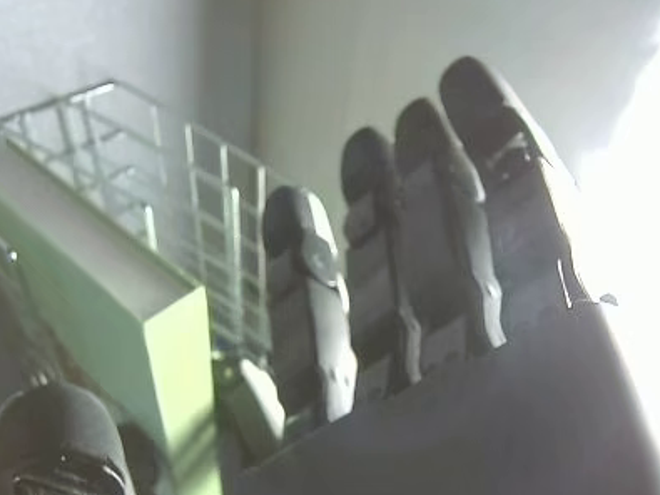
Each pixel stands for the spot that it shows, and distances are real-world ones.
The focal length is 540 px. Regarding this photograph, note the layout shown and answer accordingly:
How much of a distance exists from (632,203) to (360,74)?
0.214m

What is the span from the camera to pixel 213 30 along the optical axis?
385 millimetres

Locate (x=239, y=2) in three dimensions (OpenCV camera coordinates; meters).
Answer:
(-0.061, -0.167, 0.394)

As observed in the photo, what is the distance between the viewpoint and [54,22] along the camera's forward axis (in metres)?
0.302

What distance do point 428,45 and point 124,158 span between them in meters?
0.212

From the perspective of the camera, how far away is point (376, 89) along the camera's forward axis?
0.401m

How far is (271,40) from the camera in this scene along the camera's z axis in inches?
16.57

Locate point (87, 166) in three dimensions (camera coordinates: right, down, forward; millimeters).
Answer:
(-147, -49, 349)

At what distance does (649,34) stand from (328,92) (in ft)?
0.705

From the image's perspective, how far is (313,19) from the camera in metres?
0.401

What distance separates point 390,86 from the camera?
1.296ft

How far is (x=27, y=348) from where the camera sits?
334 millimetres

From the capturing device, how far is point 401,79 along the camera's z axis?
39.0cm

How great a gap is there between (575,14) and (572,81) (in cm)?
3.8

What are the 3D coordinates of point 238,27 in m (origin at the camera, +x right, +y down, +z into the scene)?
(-0.063, -0.153, 0.401)

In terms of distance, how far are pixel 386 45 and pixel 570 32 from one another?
0.120 metres

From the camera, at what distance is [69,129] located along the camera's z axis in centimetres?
33.1
